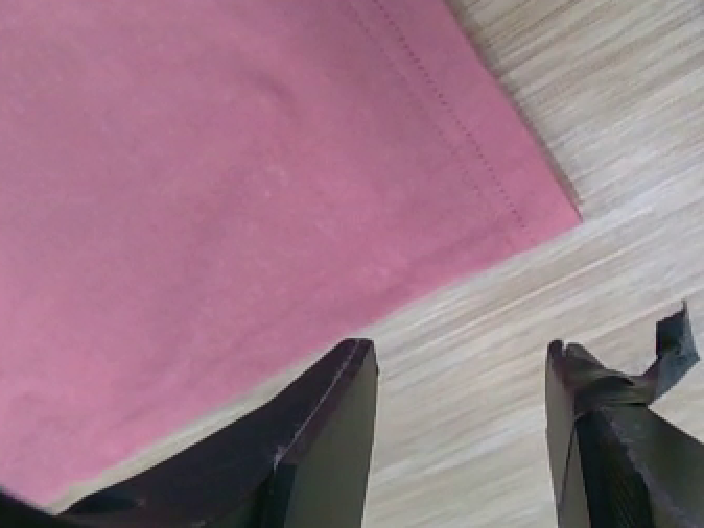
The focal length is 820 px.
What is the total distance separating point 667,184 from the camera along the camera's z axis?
0.20m

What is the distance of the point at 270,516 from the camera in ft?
0.26

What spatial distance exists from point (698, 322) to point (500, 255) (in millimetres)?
60

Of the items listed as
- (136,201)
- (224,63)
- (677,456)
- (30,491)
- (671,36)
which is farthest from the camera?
(30,491)

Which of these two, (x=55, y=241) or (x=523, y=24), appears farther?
(x=55, y=241)

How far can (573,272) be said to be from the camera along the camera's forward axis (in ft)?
0.72

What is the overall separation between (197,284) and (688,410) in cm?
15.1

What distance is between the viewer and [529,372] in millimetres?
240

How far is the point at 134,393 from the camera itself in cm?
27.7

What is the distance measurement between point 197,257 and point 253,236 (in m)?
0.02

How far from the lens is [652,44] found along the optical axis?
0.19m

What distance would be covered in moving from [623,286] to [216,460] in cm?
15.6

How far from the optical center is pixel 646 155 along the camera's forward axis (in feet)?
0.65

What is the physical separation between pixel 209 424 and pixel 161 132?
101 millimetres

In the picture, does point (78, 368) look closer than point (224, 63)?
No

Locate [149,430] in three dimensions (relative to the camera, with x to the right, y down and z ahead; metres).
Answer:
(-0.066, 0.056, 0.284)

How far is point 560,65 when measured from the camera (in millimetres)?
193

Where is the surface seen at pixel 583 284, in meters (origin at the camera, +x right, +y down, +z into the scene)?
(0.064, 0.006, 0.221)

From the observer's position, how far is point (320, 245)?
234 mm

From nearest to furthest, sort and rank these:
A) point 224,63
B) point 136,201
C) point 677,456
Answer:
point 677,456, point 224,63, point 136,201

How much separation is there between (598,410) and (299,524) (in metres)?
0.04

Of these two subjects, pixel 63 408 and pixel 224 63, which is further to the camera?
pixel 63 408

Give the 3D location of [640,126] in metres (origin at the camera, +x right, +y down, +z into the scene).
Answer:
(0.072, -0.034, 0.196)
